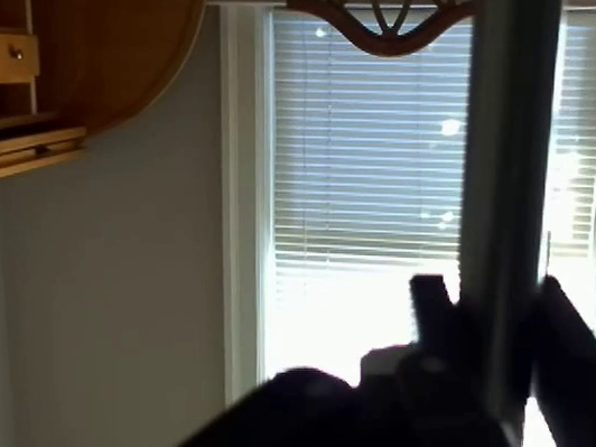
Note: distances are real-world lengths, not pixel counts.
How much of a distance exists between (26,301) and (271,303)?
585 millimetres

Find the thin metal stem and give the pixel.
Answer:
(514, 91)

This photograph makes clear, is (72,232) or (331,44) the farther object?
(72,232)

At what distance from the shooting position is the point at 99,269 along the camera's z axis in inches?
73.72

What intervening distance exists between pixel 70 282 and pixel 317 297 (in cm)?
57.5

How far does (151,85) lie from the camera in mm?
1686

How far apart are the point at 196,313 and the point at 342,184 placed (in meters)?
0.45

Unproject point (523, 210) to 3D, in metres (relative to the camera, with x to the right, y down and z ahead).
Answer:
(0.041, -0.002, 0.147)

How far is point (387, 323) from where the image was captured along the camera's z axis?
5.692 ft

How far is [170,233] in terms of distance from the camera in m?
1.81

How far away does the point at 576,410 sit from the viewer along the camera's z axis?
0.424 feet

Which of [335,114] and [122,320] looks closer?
[335,114]

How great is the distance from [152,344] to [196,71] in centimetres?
62.7

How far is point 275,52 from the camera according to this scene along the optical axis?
1.67 metres

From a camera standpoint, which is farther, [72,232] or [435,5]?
[72,232]

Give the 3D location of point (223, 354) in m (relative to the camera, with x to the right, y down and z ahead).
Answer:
(-0.165, 0.294, 1.854)

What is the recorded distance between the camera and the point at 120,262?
1.86 meters

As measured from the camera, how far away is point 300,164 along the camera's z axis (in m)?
1.71
